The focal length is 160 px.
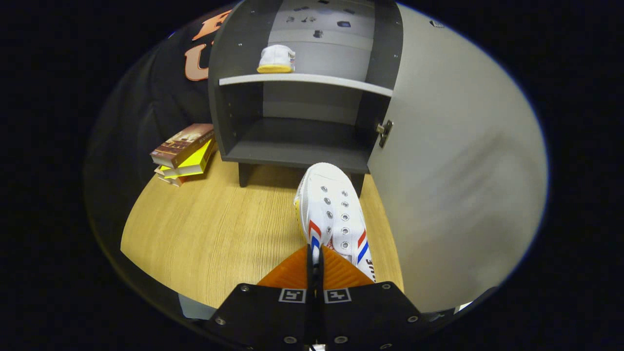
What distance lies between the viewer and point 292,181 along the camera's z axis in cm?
42.6

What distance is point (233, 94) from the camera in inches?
10.60

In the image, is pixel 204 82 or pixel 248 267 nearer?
pixel 248 267

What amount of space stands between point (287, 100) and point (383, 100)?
32.1cm

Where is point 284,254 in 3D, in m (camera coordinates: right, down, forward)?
(-0.060, 0.158, 0.271)

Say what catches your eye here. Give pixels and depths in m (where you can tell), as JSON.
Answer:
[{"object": "grey shoe cabinet", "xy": [234, 98], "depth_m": 0.278}, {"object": "cabinet door", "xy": [454, 160]}, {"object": "white shoe", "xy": [331, 210]}, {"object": "wooden floor", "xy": [219, 229], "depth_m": 0.293}, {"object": "metal hinge", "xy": [384, 131], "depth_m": 0.261}]

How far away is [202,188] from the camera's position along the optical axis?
0.379 metres

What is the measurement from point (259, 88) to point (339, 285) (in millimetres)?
538

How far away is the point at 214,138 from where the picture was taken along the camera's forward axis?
46.0 cm

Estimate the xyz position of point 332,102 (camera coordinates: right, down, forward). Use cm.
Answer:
(5.1, -29.4, 45.8)

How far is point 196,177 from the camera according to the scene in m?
0.411

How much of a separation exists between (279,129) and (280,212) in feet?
0.868

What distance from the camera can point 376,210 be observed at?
1.291 feet

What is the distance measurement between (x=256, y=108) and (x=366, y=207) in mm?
461

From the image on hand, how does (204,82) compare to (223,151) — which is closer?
(223,151)

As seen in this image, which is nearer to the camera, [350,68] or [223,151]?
[223,151]

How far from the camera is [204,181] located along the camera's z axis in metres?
0.404

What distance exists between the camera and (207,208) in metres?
0.330
